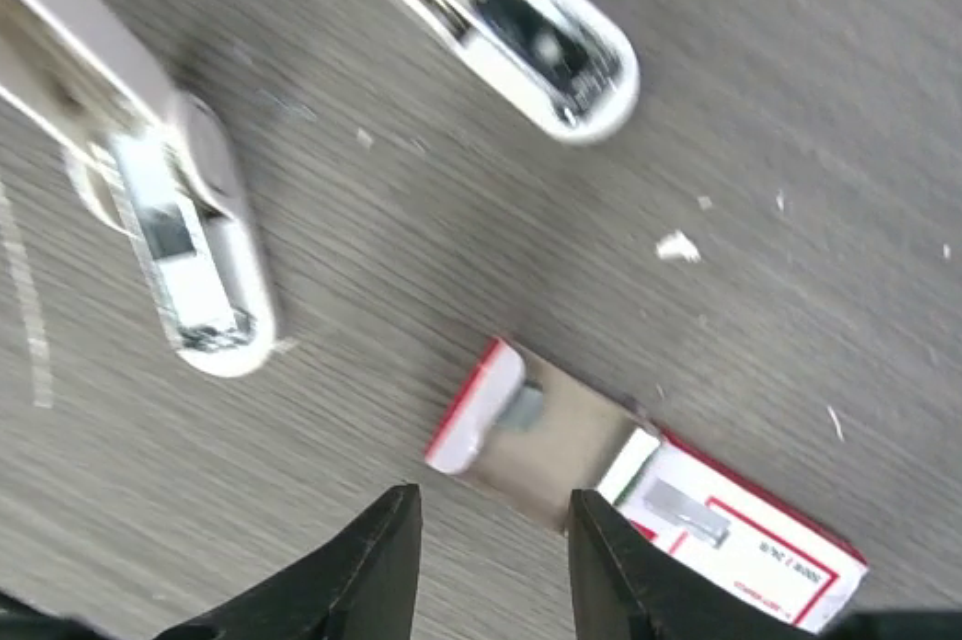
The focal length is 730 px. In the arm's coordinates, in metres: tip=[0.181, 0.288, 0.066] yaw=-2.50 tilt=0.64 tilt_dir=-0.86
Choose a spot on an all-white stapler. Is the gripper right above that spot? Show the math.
All-white stapler: at (148, 148)
Where the gripper would land: (504, 440)
Gap right in the picture ~ -0.079 m
Gap up in the picture ~ 0.074 m
Picture right, in the arm's axes = (cos(yaw), sin(yaw)) = (cos(-2.50), sin(-2.50)) = (-0.801, -0.598)
Picture up, in the arm's axes = (-sin(yaw), cos(yaw)) = (0.598, -0.801)
Move = gap right * picture right + gap up * picture up = -0.079 * (-0.801, -0.598) + 0.074 * (0.598, -0.801) = (0.108, -0.012) m
Target = tip + move = (0.181, 0.288) + (0.108, -0.012) = (0.289, 0.276) m
Distance to move = sqrt(0.108**2 + (-0.012)**2) = 0.109 m
Lined up (within 0.02 m)? 0.109 >= 0.02, so no
